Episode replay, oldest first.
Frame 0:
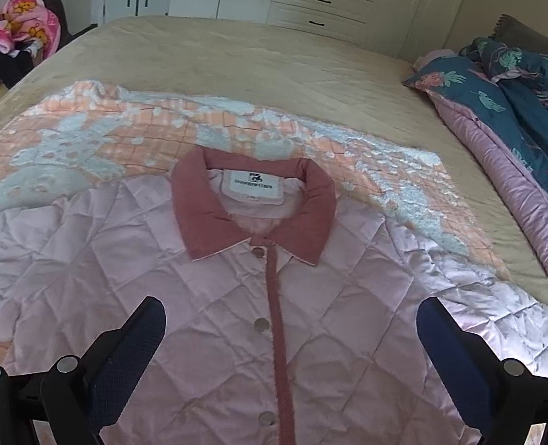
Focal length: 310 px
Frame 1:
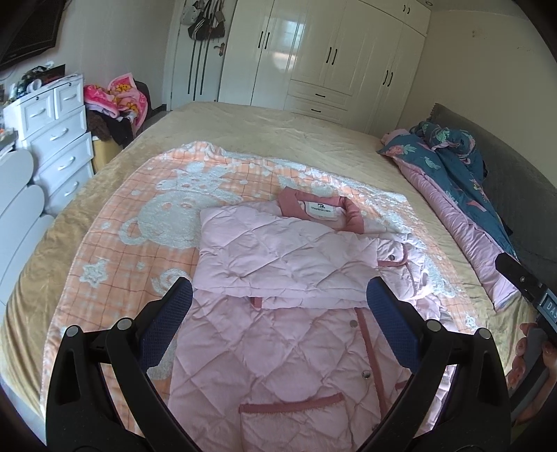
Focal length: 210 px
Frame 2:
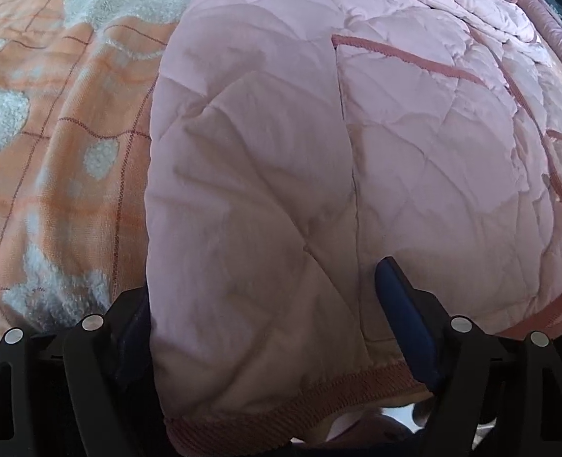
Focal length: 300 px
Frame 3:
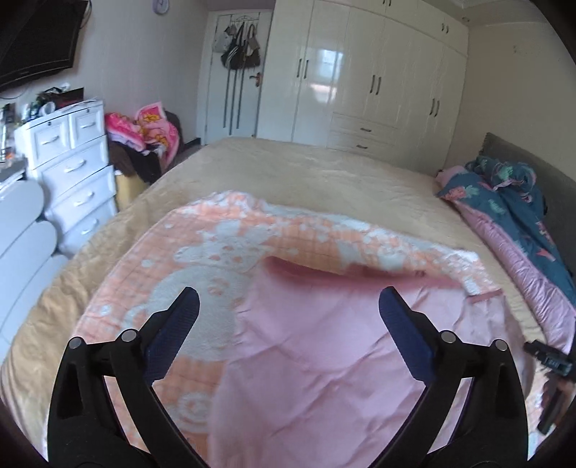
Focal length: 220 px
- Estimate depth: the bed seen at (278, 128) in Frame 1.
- About 1.128 metres from the camera.
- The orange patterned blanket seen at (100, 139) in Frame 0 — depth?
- I'd estimate 0.479 metres.
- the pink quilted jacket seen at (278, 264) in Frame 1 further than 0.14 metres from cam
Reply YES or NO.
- YES
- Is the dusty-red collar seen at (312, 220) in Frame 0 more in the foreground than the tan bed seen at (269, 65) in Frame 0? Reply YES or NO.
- YES
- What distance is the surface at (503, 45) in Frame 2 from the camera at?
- I'd say 0.270 metres.
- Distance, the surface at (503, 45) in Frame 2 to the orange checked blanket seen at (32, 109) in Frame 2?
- Close to 0.501 metres.
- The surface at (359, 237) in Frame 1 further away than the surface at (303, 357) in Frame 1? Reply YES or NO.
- YES
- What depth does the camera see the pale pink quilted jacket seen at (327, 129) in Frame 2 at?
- 0.119 metres.
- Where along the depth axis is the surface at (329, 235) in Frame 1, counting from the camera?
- Looks like 0.410 metres.
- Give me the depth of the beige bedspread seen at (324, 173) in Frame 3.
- 0.998 metres.
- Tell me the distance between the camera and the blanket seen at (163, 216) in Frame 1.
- 0.439 metres or so.
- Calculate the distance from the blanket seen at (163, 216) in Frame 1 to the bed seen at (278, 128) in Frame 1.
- It's about 0.895 metres.
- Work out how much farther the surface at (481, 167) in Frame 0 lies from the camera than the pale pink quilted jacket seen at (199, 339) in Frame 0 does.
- Around 0.471 metres deeper.
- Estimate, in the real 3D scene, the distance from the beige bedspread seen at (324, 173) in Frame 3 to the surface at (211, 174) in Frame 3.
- Straight line: 0.508 metres.
